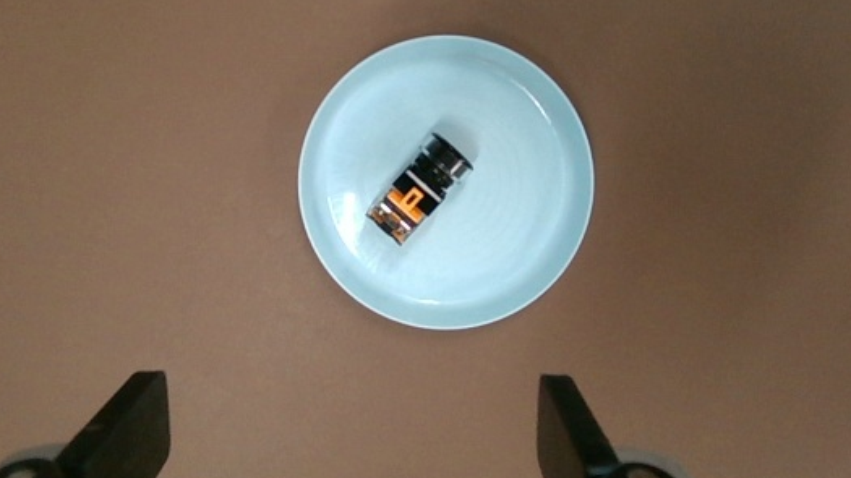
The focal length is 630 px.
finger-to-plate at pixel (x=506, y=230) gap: 25.6 cm
